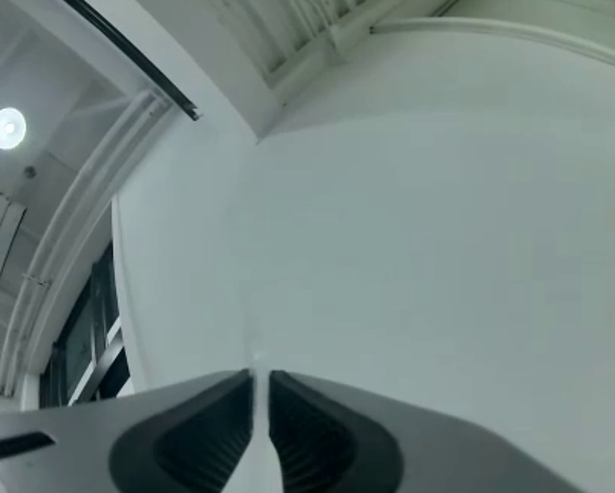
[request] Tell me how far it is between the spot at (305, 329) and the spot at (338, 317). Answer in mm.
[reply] They're about 88 millimeters apart.
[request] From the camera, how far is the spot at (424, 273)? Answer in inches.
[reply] 19.5 inches, roughly.
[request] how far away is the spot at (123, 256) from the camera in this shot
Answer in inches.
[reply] Its depth is about 48.8 inches.
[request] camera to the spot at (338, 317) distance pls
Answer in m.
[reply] Roughly 0.525 meters.
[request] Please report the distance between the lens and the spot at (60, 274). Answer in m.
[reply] The camera is 2.243 meters from the spot at (60, 274).
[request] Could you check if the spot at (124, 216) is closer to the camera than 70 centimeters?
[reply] nope
